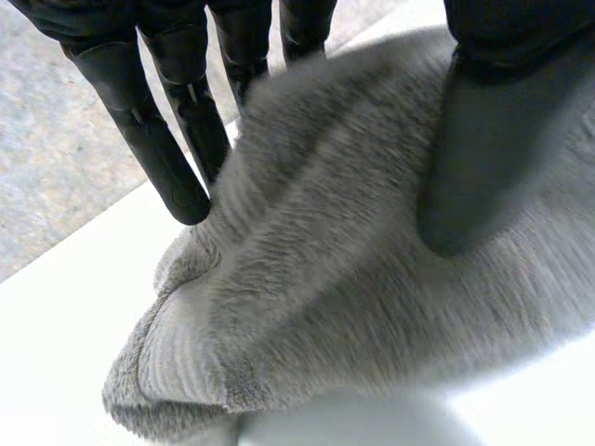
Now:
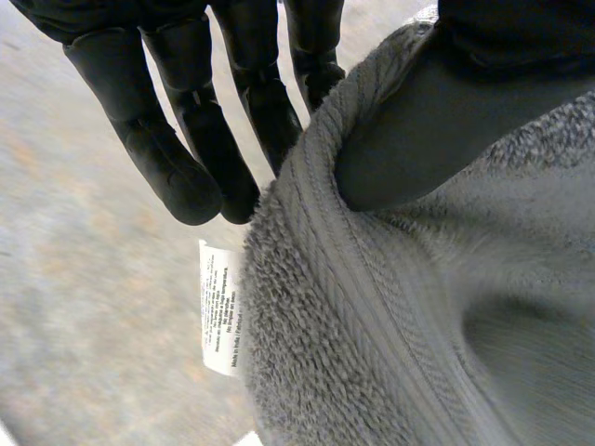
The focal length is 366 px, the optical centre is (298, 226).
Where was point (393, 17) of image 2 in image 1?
out of view
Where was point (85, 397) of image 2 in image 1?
out of view
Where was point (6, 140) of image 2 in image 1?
out of view
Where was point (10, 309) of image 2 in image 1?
out of view
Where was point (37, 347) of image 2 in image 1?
out of view
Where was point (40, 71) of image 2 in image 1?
out of view
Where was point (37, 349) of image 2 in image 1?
out of view
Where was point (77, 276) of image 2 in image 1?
out of view
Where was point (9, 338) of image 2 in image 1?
out of view
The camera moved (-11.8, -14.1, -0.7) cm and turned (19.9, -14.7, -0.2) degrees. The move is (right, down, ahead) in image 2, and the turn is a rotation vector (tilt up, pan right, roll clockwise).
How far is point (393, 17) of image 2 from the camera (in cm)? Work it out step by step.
In image 1: out of view, so can't triangulate
Depth ≈ 75.8 cm
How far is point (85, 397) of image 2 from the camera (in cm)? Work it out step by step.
In image 1: out of view, so can't triangulate
Depth ≈ 56.6 cm
